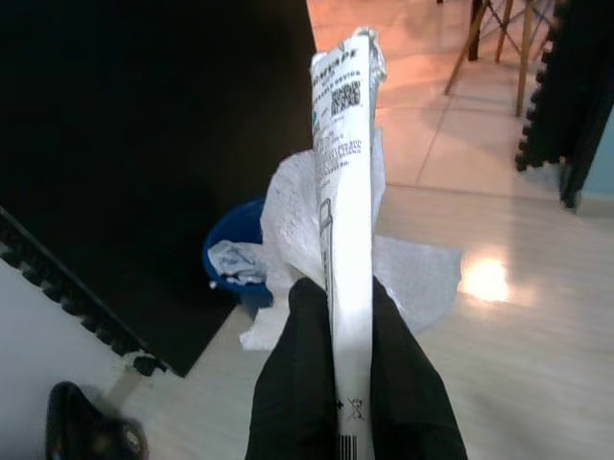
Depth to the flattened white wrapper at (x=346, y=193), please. approx. 8.4 centimeters
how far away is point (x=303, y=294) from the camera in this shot approx. 8.7 centimeters
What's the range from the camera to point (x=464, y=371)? approx. 82.4 centimeters
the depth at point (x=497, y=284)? approx. 93.6 centimeters
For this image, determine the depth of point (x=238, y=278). approx. 80.3 centimeters
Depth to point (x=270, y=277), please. approx. 12.6 centimeters
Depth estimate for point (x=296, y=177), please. approx. 11.7 centimeters
